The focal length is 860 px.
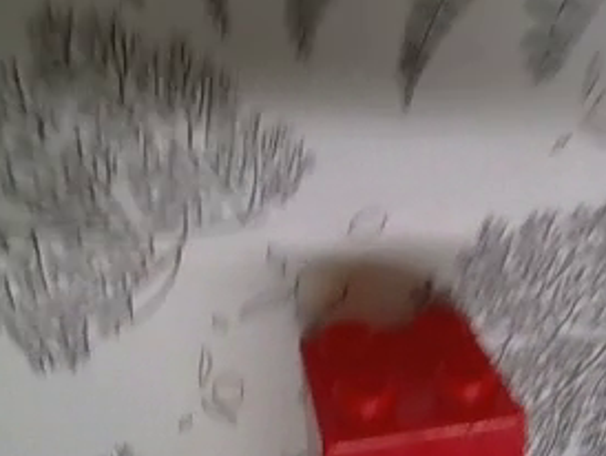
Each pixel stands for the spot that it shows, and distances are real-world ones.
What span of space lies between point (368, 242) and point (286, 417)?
37mm

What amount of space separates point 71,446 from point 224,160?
0.06 metres

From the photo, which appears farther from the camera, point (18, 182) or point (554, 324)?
point (554, 324)

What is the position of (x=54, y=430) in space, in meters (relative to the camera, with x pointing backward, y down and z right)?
(-0.154, 0.036, -0.044)

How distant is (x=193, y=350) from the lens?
0.15 m

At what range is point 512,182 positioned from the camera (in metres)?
0.15

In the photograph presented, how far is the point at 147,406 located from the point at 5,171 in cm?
4.7

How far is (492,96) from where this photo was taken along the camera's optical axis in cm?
14.0

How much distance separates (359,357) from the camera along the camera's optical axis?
0.14m

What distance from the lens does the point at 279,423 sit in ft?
0.52

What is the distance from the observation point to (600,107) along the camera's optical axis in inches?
5.64

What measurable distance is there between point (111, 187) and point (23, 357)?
3.4 centimetres

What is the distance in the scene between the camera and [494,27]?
0.447 feet

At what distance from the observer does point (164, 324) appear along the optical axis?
0.15 m

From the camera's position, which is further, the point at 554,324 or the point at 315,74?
the point at 554,324

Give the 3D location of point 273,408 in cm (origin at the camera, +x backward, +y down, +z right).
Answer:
(-15.8, 3.3, -0.5)

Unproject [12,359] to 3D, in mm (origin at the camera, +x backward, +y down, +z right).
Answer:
(-148, 22, -48)

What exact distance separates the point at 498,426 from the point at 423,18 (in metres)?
0.06

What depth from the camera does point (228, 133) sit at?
0.14 m

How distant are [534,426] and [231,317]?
65 millimetres
